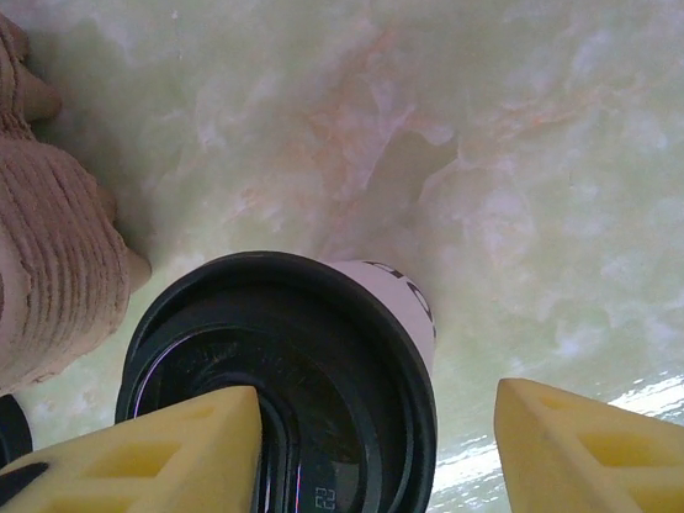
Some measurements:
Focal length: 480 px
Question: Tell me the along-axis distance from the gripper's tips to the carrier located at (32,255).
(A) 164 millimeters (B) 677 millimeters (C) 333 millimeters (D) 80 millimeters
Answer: (D) 80 millimeters

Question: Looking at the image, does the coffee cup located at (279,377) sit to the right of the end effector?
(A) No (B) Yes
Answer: (A) No

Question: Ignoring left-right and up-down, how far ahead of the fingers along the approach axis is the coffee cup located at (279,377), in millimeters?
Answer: 13 millimeters

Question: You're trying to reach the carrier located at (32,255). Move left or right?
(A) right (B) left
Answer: (B) left

